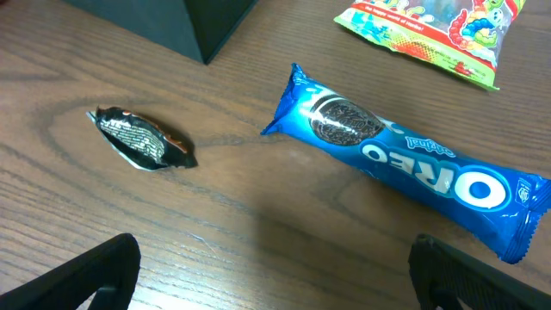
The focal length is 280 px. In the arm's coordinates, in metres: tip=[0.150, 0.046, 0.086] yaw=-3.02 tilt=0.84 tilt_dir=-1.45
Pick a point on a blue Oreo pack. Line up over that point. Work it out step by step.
Blue Oreo pack: at (492, 197)
Where the gripper would land: (272, 266)
Offset right in the picture ≈ 0.128 m
Offset up in the picture ≈ 0.037 m
Picture right, in the arm's axes = (cos(yaw), sin(yaw)) = (cos(-3.02), sin(-3.02)) = (-0.993, -0.121)
Picture up, in the arm's axes = (-sin(yaw), cos(yaw)) = (0.121, -0.993)
Move = offset right × picture right + offset up × picture up = 0.128 × (-0.993, -0.121) + 0.037 × (0.121, -0.993) = (-0.123, -0.052) m
Target = tip + move = (0.150, 0.046) + (-0.123, -0.052) = (0.027, -0.006) m
Length of the move = √((-0.123)² + (-0.052)²) = 0.134 m
Lined up to begin with (within 0.02 m)? 0.134 ≥ 0.02, so no
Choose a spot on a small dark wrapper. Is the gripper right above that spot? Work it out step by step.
Small dark wrapper: at (146, 146)
Where the gripper would land: (272, 266)
Offset right in the picture ≈ -0.087 m
Offset up in the picture ≈ 0.074 m
Picture right, in the arm's axes = (cos(yaw), sin(yaw)) = (cos(-3.02), sin(-3.02)) = (-0.993, -0.121)
Picture up, in the arm's axes = (-sin(yaw), cos(yaw)) = (0.121, -0.993)
Move = offset right × picture right + offset up × picture up = -0.087 × (-0.993, -0.121) + 0.074 × (0.121, -0.993) = (0.095, -0.063) m
Target = tip + move = (0.150, 0.046) + (0.095, -0.063) = (0.245, -0.017) m
Length of the move = √(0.095² + (-0.063)²) = 0.114 m
Lined up (within 0.02 m)? 0.114 ≥ 0.02, so no
